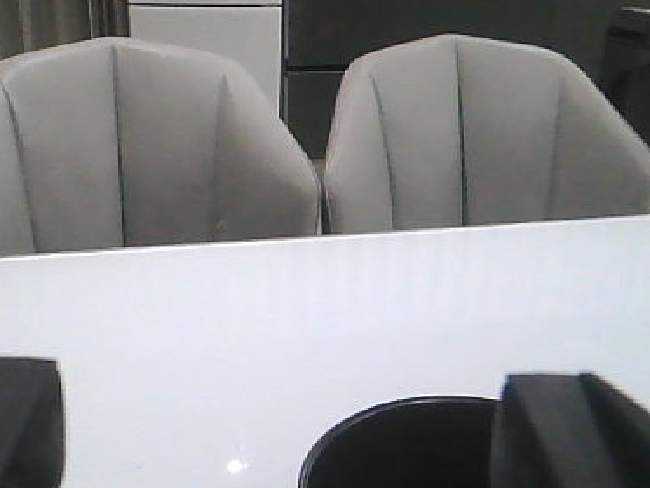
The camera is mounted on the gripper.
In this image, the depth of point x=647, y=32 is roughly 226.3 cm.
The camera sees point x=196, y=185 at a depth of 114.6 cm.
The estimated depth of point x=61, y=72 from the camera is 110.1 cm.
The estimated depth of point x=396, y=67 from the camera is 123.2 cm.
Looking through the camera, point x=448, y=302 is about 79.0 cm away.
